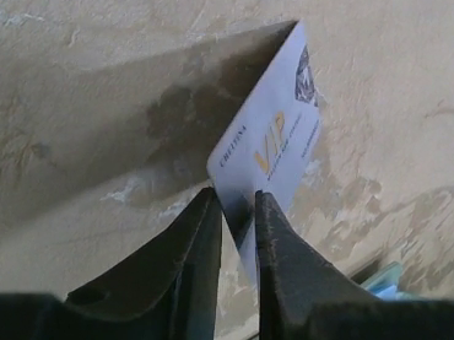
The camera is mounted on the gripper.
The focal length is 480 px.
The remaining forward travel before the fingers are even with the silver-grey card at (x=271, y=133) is 2.5 cm.
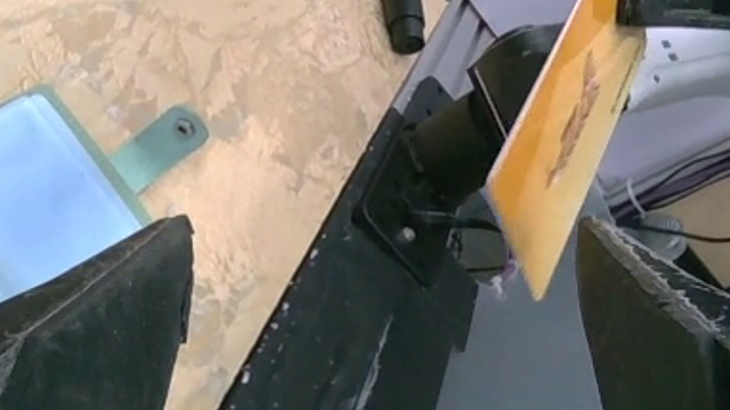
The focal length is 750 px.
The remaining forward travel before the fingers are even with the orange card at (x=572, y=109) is 3.4 cm.
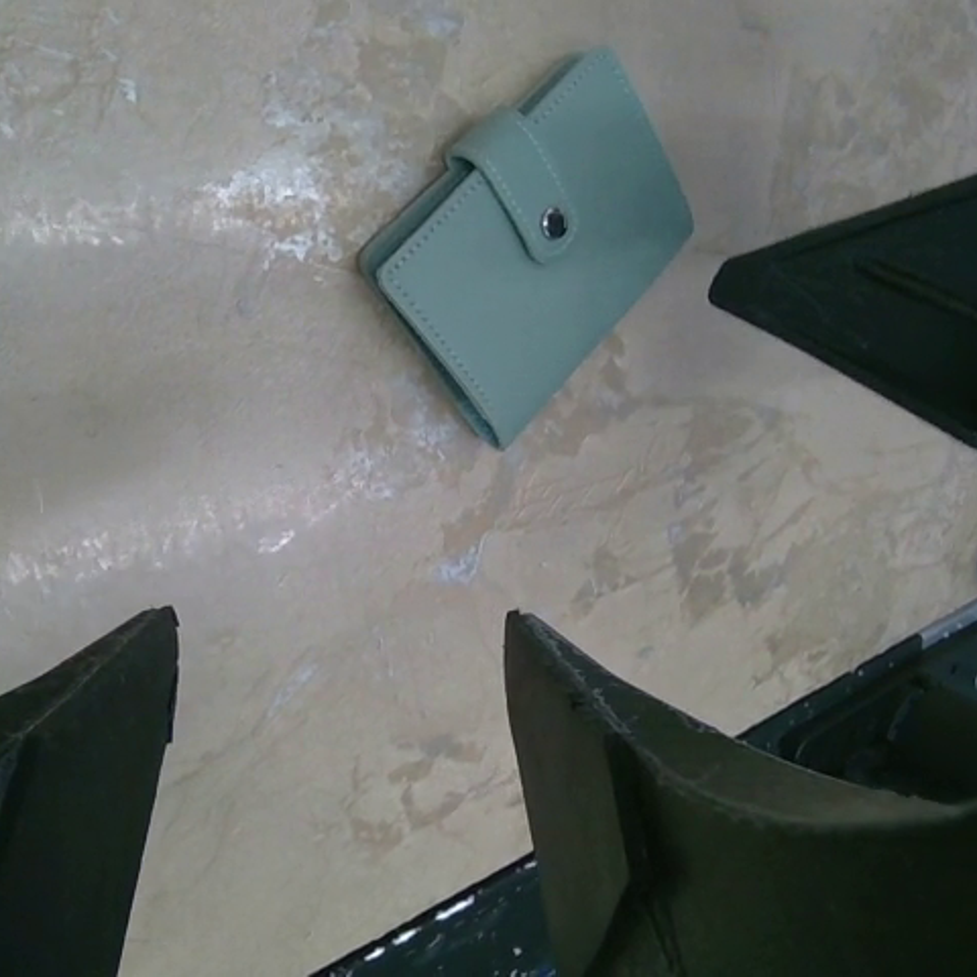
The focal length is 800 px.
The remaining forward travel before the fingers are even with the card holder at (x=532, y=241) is 12.9 cm.
